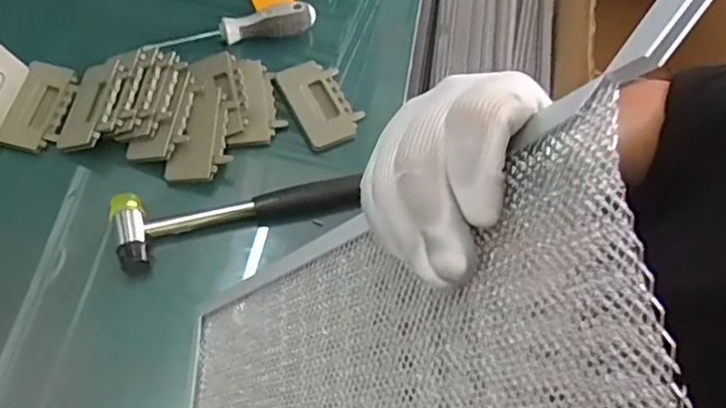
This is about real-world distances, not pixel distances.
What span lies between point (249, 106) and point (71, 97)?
15.6 centimetres

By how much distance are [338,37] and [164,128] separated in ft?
0.92

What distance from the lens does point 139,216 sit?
1.564 ft

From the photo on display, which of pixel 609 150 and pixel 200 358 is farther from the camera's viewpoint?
pixel 200 358

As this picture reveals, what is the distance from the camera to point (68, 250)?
102.1 cm

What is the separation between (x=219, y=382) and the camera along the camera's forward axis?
1.344ft

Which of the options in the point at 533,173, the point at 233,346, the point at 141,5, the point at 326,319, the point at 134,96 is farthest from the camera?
the point at 141,5

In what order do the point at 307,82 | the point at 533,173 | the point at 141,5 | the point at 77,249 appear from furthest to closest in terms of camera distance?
1. the point at 77,249
2. the point at 141,5
3. the point at 307,82
4. the point at 533,173

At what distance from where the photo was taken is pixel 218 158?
0.51m

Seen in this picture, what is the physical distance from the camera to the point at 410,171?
0.25 metres

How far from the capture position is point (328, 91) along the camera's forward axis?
57.3 centimetres

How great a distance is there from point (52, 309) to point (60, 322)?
26 millimetres

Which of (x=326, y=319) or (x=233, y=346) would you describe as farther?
(x=233, y=346)

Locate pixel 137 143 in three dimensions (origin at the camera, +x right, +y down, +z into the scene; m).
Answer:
(-0.188, -0.050, 0.511)

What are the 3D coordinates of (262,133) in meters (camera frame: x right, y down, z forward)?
(-0.087, -0.060, 0.539)

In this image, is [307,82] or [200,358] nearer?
[200,358]

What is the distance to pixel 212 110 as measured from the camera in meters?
0.53

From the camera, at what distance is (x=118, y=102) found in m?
0.51

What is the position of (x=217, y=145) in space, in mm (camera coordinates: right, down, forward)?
(-122, -48, 518)

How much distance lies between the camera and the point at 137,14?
0.76 metres

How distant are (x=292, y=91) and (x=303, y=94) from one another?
10 mm

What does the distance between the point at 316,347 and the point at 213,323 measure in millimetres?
130

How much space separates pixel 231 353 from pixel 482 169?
0.24 m
